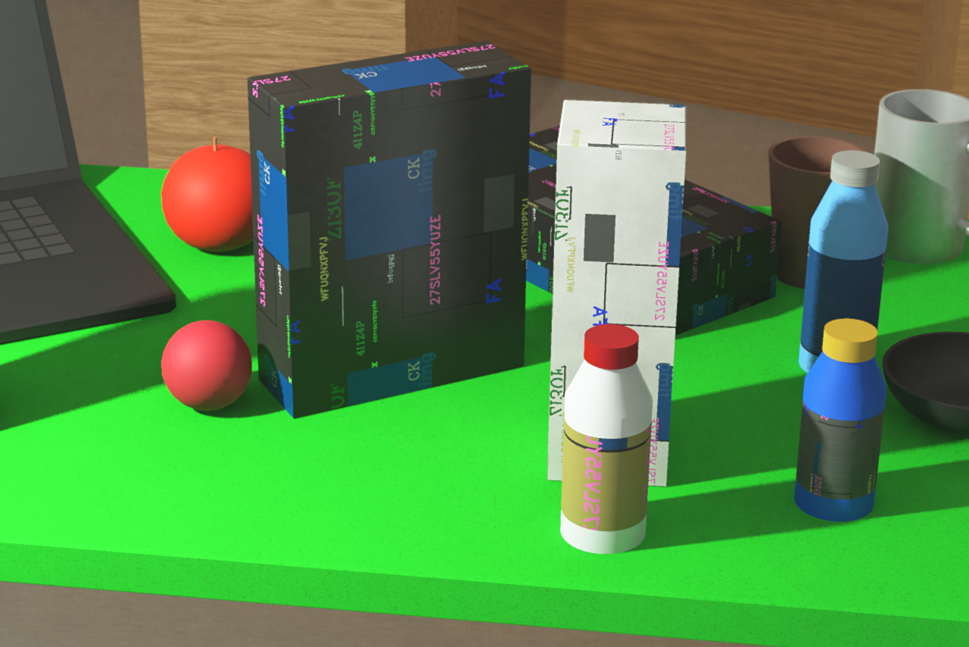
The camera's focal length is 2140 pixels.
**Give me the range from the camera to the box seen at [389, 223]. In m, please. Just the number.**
1.32

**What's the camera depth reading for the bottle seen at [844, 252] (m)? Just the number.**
1.36

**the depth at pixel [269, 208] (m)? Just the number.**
1.31

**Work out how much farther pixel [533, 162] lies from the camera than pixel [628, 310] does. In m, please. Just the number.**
0.35

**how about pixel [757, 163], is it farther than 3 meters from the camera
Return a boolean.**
True

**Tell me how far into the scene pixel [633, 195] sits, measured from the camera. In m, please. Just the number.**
1.20

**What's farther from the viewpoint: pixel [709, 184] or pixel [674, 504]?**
pixel [709, 184]

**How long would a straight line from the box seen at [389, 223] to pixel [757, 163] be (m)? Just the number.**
2.74

